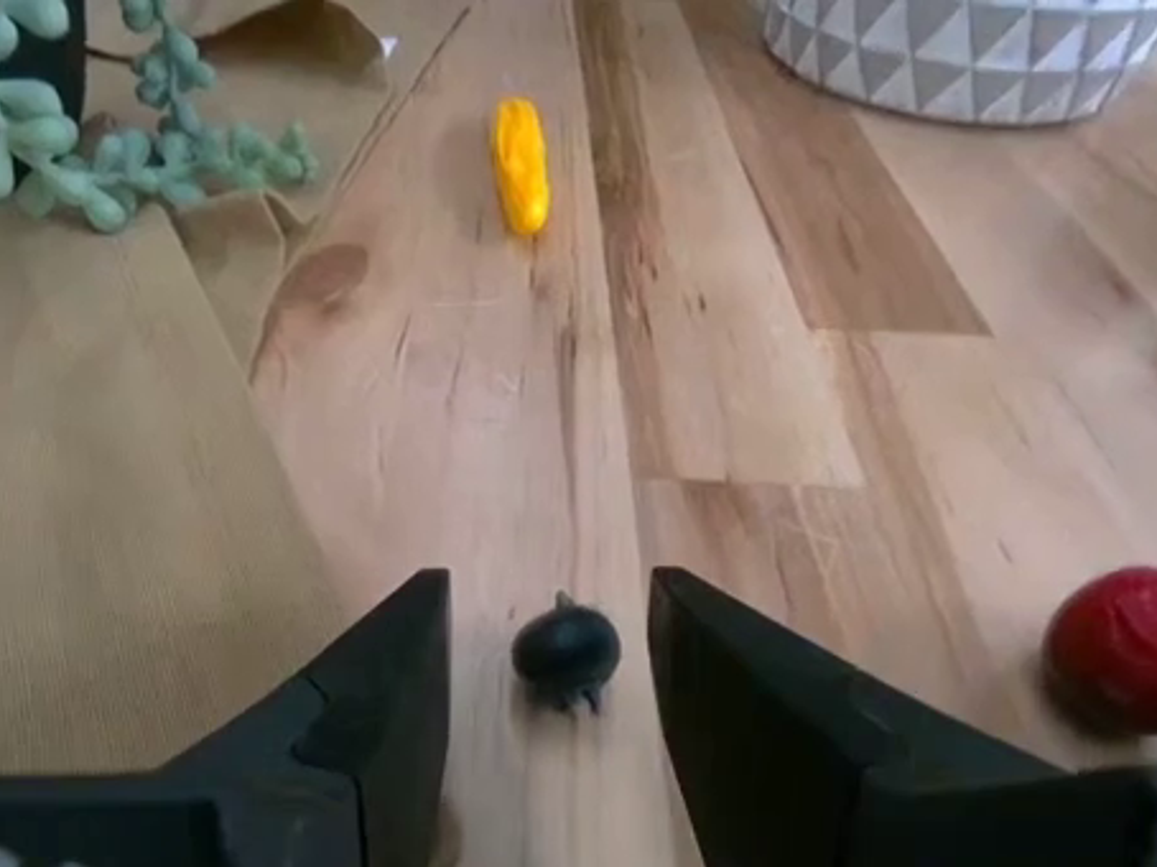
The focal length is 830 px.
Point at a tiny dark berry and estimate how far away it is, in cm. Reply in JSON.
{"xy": [567, 648], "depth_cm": 11.3}
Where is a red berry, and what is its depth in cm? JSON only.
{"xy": [1153, 648], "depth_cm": 10.8}
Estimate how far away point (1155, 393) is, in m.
0.173
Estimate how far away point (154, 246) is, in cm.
18.2
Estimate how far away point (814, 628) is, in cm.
12.9
